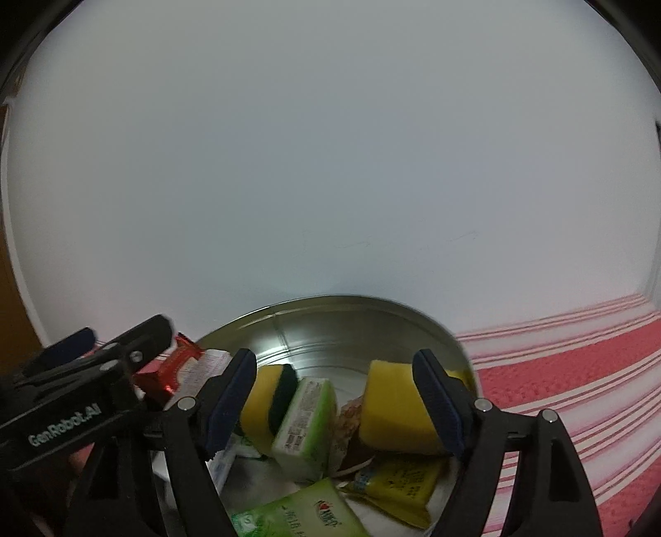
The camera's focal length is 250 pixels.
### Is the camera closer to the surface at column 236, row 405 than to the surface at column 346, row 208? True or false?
True

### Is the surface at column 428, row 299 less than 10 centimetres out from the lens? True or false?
False

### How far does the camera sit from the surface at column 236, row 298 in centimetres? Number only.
31.1

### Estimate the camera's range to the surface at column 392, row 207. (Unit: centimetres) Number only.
24.1

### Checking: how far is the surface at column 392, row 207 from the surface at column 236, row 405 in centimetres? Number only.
22.1

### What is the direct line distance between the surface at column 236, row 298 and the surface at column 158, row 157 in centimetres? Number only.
21.7

